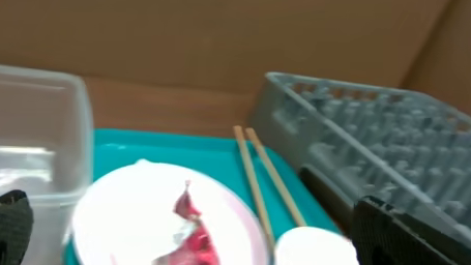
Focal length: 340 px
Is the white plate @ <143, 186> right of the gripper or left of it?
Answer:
left
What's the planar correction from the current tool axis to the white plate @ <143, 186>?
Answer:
5.5 cm left, 18.6 cm down
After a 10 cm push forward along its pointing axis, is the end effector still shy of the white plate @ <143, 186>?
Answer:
yes
